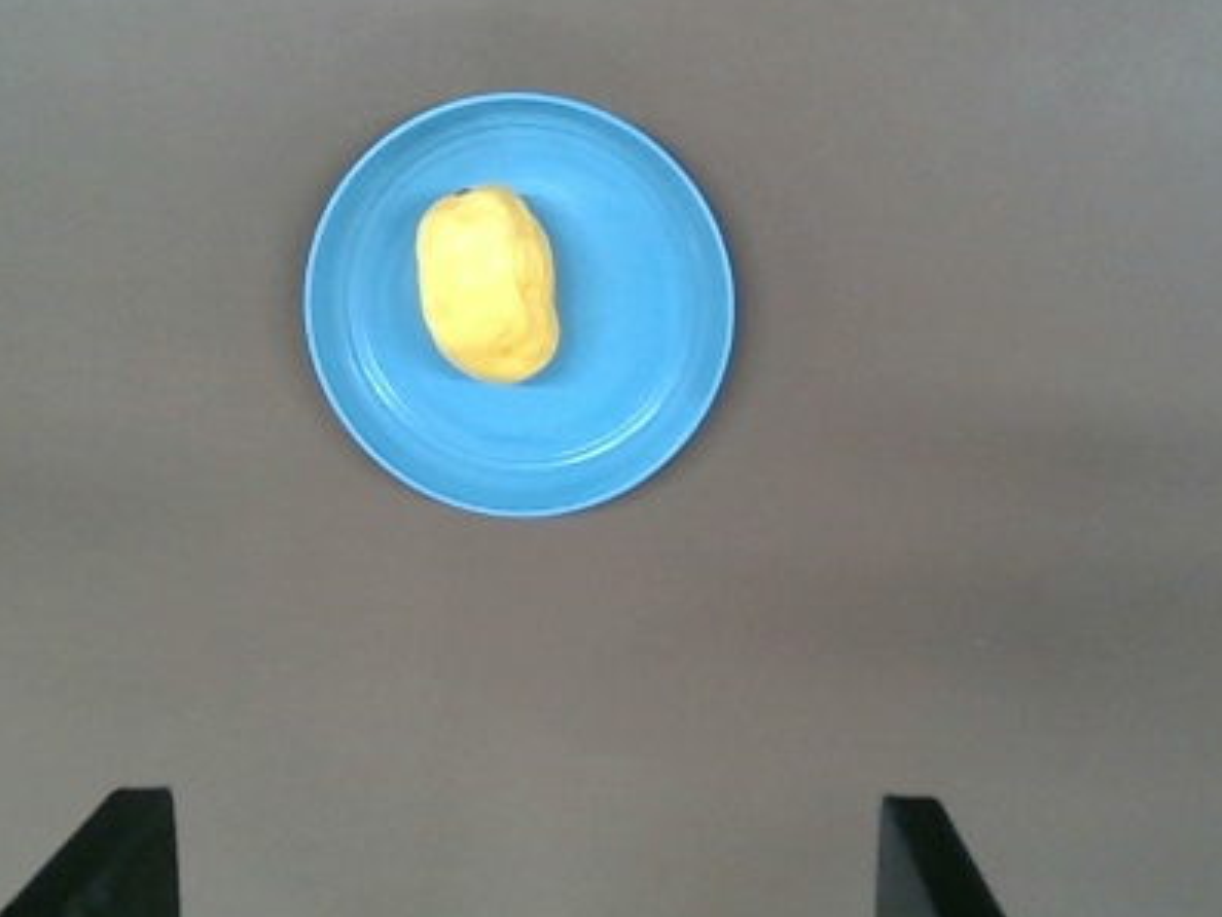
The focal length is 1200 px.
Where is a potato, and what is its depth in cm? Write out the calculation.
Position in the image: (489, 288)
Opposite edges: (479, 190), (495, 380)
Apparent size = sqrt((495 - 479)**2 + (380 - 190)**2) = 191 px
Actual size ~ 8.6 cm
Distance from the camera = focal length * actual size / apparent size = 1200 * 8.6 / 191 = 54.0 cm
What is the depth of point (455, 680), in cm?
61.7
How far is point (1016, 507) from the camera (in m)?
0.591
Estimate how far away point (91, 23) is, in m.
0.547
